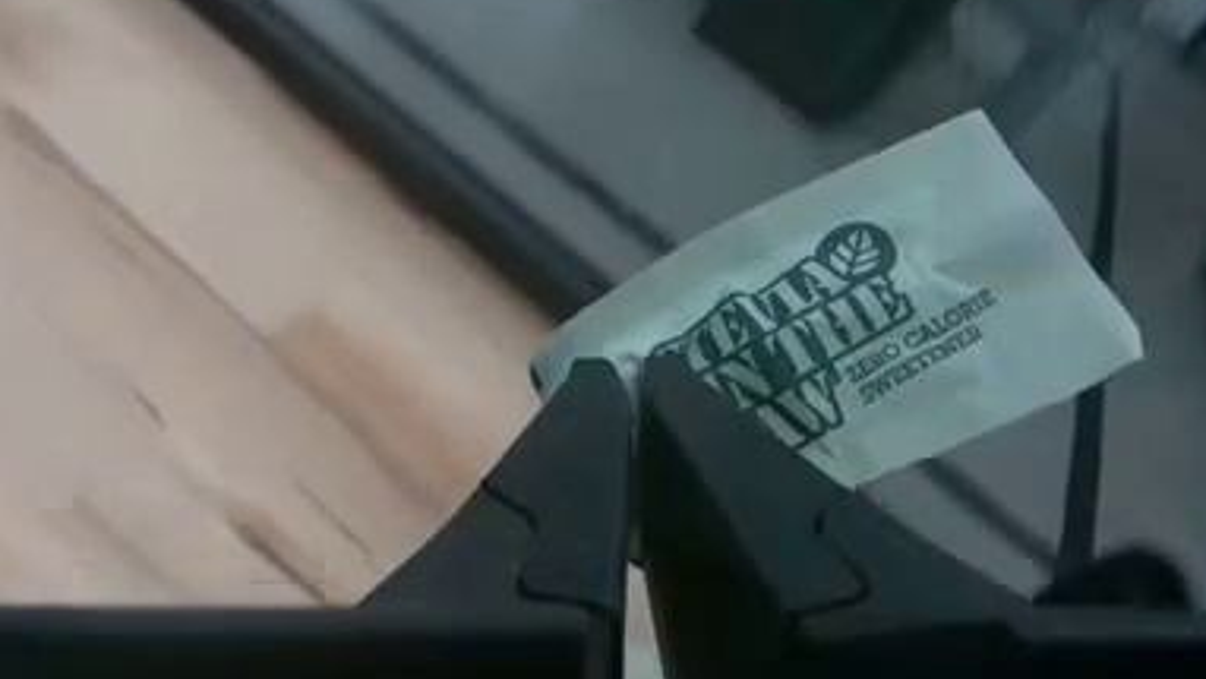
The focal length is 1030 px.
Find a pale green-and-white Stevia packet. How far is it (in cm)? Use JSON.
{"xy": [895, 311], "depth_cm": 11.4}
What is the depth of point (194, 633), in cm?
3.6
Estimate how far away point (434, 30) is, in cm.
226.4
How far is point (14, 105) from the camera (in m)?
0.35
